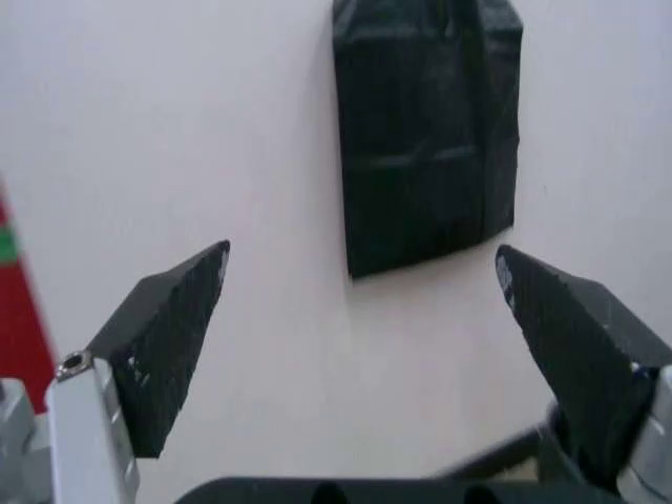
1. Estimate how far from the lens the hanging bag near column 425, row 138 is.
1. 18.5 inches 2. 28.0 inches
1. 18.5 inches
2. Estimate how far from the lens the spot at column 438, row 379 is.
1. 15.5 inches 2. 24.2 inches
2. 24.2 inches
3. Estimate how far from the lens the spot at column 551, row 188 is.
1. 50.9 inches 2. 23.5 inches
2. 23.5 inches
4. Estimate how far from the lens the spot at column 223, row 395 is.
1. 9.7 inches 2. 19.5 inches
2. 19.5 inches
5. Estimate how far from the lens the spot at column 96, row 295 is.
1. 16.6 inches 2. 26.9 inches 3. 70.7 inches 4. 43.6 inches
1. 16.6 inches
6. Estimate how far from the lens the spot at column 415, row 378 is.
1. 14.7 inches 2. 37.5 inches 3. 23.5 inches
3. 23.5 inches
